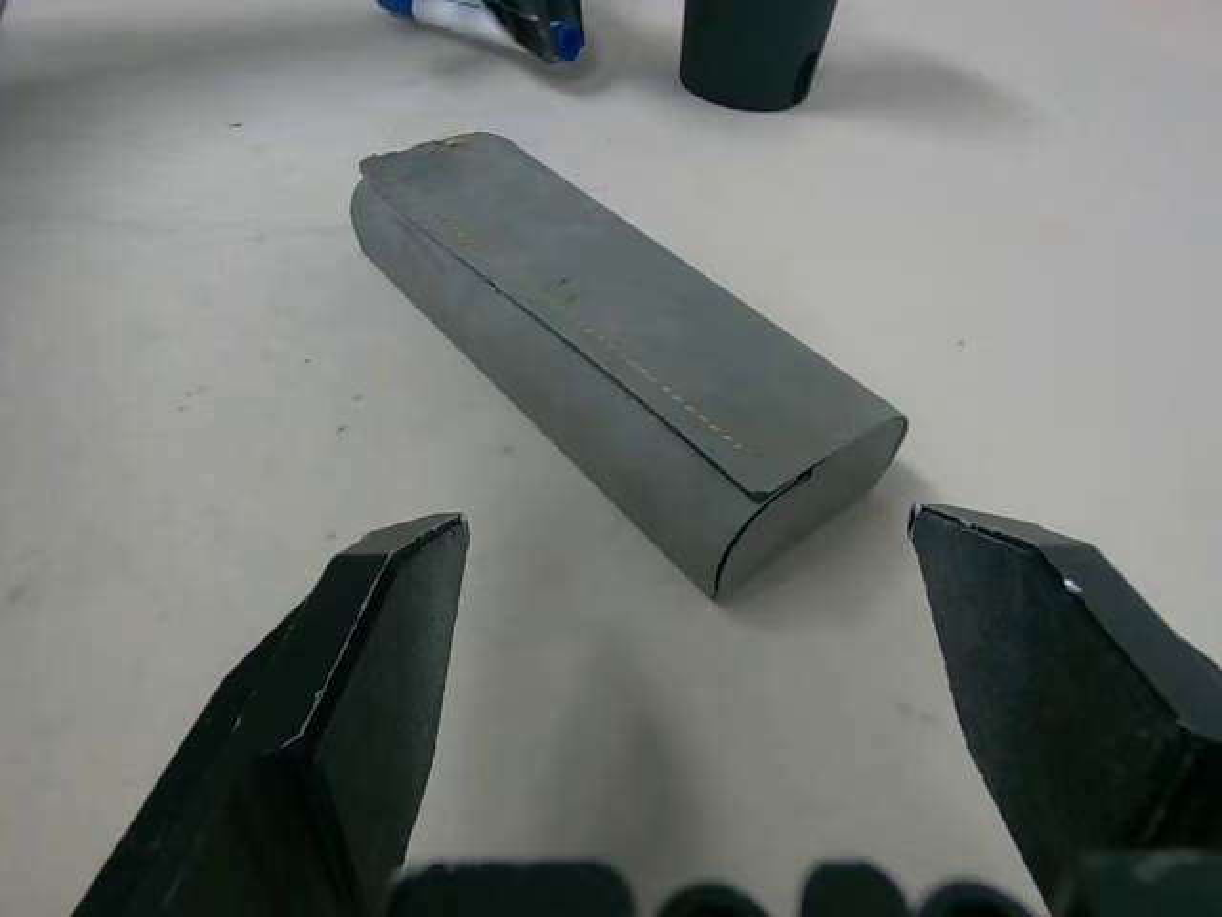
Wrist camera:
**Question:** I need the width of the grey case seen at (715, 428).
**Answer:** Approximately 5.0 cm.

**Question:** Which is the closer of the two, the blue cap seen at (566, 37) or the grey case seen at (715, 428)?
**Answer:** The grey case.

